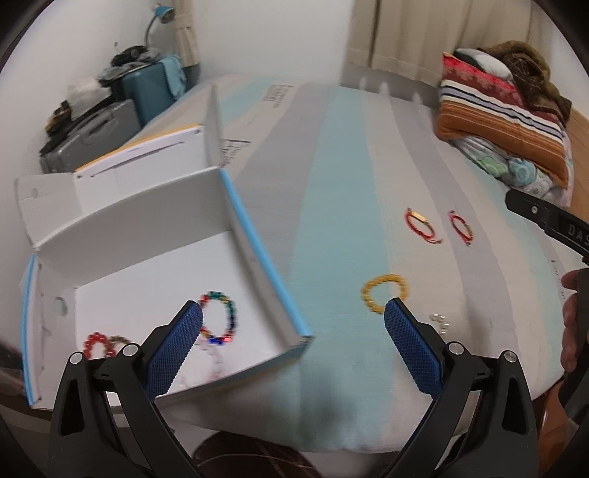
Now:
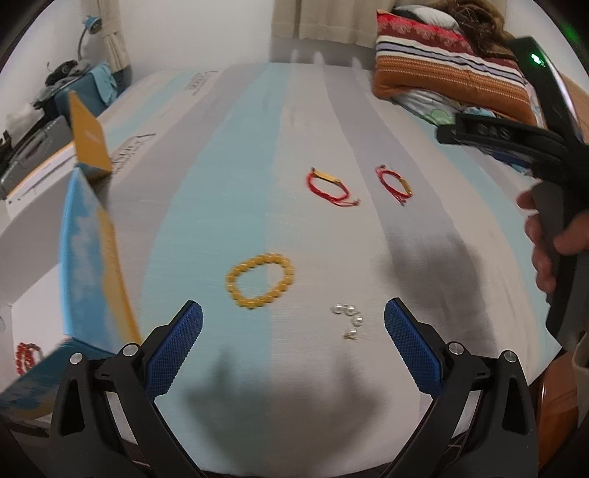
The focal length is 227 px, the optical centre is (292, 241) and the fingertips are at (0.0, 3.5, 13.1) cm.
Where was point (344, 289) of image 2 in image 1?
[437, 303]
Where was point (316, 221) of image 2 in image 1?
[417, 252]
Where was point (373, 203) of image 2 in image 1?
[449, 242]
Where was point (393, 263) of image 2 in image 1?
[464, 289]
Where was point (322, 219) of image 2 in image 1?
[420, 251]
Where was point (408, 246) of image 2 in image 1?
[472, 278]
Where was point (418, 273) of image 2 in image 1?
[478, 298]
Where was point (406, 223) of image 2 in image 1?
[470, 260]
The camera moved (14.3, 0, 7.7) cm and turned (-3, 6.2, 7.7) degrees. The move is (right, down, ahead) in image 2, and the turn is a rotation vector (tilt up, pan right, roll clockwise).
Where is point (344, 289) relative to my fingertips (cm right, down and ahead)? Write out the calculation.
Match in image 1: (437, 303)
Lens distortion: too large to triangulate
Depth by eye ≈ 23.7 cm
Right of the camera = (x − centre x) × depth ÷ focal length = (344 − 292) × 23.7 ÷ 227 = 5.4 cm
Down from the camera = (y − centre y) × depth ÷ focal length = (289 − 241) × 23.7 ÷ 227 = 5.0 cm
Offset = (right, down, depth) − fingertips = (5.4, 5.0, 23.7) − (0.0, 3.5, 13.1) = (5.4, 1.5, 10.6) cm
Between the fingers? no
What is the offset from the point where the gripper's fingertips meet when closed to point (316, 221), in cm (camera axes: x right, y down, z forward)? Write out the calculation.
Match in image 1: (417, 252)
Lens distortion: too large to triangulate
Depth by eye ≈ 29.0 cm
Right of the camera = (x − centre x) × depth ÷ focal length = (316 − 292) × 29.0 ÷ 227 = 3.1 cm
Down from the camera = (y − centre y) × depth ÷ focal length = (221 − 241) × 29.0 ÷ 227 = -2.6 cm
Offset = (right, down, depth) − fingertips = (3.1, -2.6, 29.0) − (0.0, 3.5, 13.1) = (3.1, -6.1, 15.9) cm
Between the fingers? no
